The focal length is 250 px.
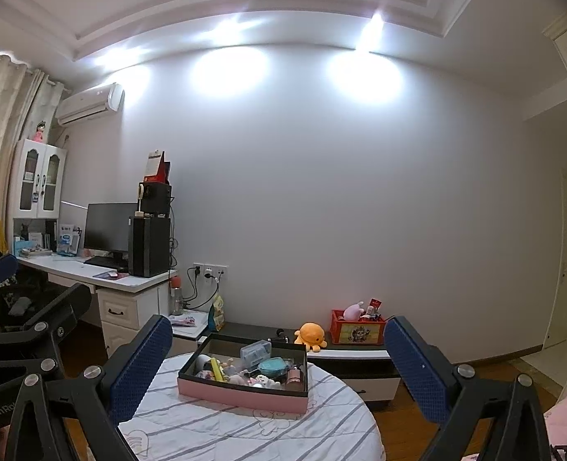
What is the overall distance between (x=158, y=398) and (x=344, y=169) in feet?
5.255

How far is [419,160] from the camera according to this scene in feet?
5.323

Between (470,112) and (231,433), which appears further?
(470,112)

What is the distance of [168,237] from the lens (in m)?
1.579

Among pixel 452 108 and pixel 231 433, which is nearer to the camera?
pixel 231 433

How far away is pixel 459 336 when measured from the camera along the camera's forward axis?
62.78 inches

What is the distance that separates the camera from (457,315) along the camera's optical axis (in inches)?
62.90

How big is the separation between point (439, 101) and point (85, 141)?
123.69 inches

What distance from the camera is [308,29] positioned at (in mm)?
1462

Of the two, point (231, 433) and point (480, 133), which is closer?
point (231, 433)

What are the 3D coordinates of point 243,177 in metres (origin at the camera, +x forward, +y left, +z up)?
(1.669, 0.263, 0.355)

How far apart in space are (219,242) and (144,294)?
61.3cm

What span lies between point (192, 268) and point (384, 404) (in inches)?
63.05

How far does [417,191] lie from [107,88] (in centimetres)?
266.2

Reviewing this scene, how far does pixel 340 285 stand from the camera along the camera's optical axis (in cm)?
163.9

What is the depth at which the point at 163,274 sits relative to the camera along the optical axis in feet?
4.918

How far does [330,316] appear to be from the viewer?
5.381 ft

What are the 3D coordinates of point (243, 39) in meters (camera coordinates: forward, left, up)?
(1.603, 0.301, 1.541)

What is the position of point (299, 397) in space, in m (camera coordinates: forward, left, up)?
(0.427, -0.035, -0.330)

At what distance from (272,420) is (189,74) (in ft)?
7.323

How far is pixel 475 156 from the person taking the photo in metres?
1.597
